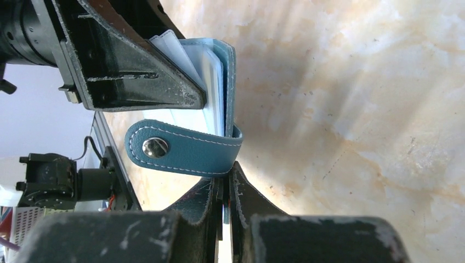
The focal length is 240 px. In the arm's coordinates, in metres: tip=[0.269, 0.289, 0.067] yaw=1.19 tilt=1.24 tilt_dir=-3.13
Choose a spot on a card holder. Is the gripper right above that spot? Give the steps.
Card holder: at (168, 148)
Going straight down, the gripper lands at: (280, 168)
Offset right in the picture ≈ 0.025 m (measured in the arm's xy plane; from this camera angle, the point appears left of the landing spot)
Offset up in the picture ≈ 0.004 m
Picture right, in the arm's axes = (cos(yaw), sin(yaw)) = (cos(1.19), sin(1.19)) = (0.372, 0.928)
Picture up, in the arm's axes = (-sin(yaw), cos(yaw)) = (-0.928, 0.372)
Move = offset right * picture right + offset up * picture up = 0.025 * (0.372, 0.928) + 0.004 * (-0.928, 0.372) = (0.006, 0.025) m
Goal = tip + move = (0.269, 0.289) + (0.006, 0.025) = (0.275, 0.314) m
Length of the move = sqrt(0.006^2 + 0.025^2) = 0.026 m
Lined up (within 0.02 m)? 0.026 >= 0.02, so no
